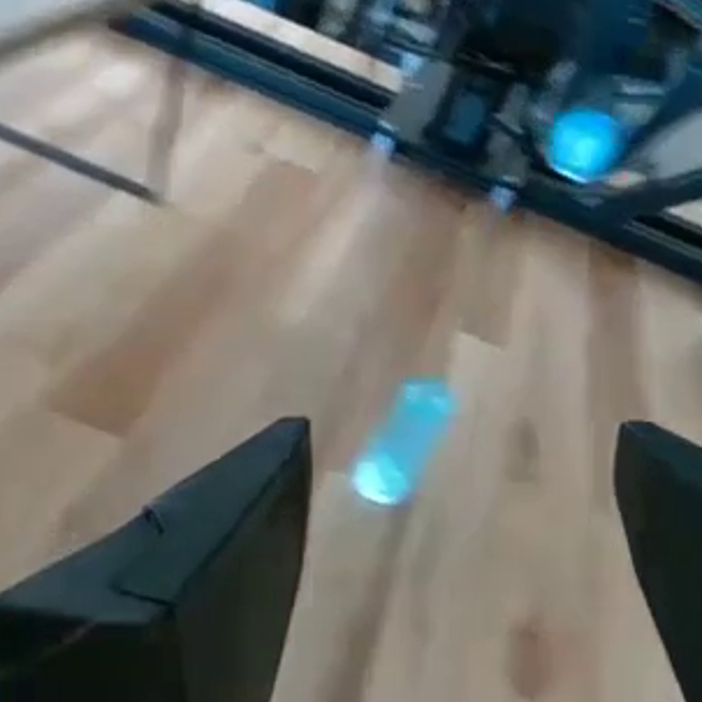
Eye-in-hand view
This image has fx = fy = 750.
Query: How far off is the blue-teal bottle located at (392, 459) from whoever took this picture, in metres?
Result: approximately 0.331 metres
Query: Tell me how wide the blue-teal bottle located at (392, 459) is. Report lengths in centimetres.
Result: approximately 2.5 centimetres
